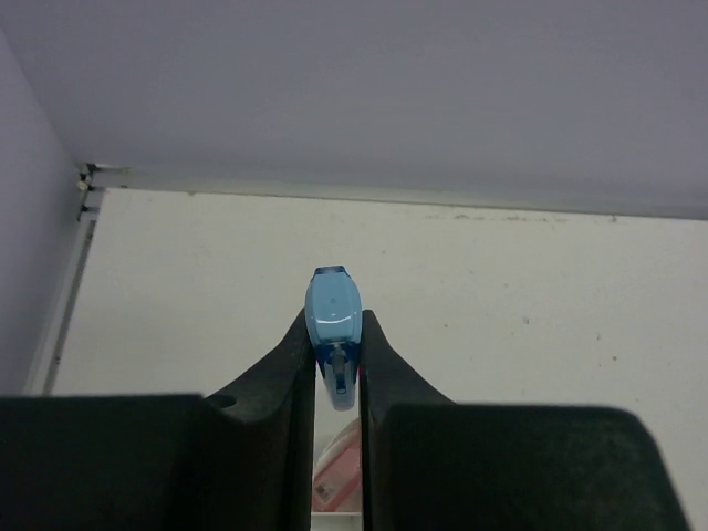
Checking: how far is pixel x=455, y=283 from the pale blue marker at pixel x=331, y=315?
About 40.3 cm
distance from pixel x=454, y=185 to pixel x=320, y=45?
About 26.2 cm
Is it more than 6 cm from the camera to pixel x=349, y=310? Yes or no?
Yes
